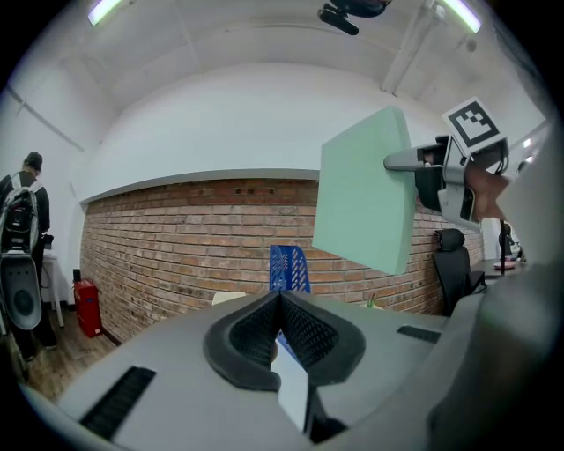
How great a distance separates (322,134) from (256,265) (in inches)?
31.44

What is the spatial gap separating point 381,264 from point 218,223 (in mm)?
716

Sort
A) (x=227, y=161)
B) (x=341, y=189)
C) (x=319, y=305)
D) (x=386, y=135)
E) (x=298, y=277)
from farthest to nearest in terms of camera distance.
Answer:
(x=227, y=161), (x=298, y=277), (x=341, y=189), (x=386, y=135), (x=319, y=305)

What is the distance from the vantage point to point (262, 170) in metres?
0.617

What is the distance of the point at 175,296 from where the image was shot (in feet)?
1.987

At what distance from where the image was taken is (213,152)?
62.3 centimetres

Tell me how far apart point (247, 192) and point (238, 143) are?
0.277 m

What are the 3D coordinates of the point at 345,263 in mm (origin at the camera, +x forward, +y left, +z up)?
(647, -350, -194)

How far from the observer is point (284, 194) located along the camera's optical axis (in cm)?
72.1

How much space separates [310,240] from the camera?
67.1 cm

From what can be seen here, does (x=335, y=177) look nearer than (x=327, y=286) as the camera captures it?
Yes

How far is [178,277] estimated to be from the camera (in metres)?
0.628

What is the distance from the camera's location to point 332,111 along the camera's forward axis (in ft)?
2.259

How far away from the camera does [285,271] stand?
1.510 ft

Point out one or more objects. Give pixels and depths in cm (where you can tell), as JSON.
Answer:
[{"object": "office chair", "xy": [454, 264]}, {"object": "folder", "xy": [366, 203], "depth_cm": 23.0}, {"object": "file holder", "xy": [289, 269], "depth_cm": 45.7}]

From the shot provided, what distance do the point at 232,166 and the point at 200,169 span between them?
17.9 centimetres

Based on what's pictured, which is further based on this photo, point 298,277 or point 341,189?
point 298,277

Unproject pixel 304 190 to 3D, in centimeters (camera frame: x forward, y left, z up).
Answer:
(72.5, -14.1, 20.4)
